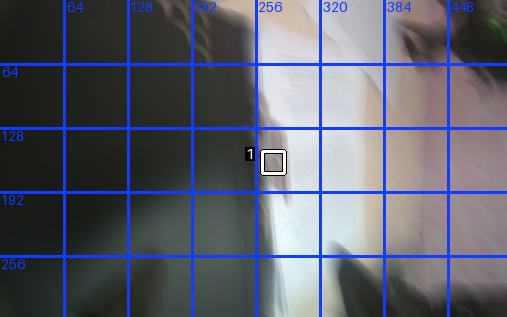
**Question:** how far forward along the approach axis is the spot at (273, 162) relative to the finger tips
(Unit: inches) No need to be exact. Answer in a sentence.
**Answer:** Looking down the gripper's axis, the fingertips are behind the spot at (273, 162) by 4 inches.

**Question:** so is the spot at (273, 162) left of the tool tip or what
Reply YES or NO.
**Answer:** NO

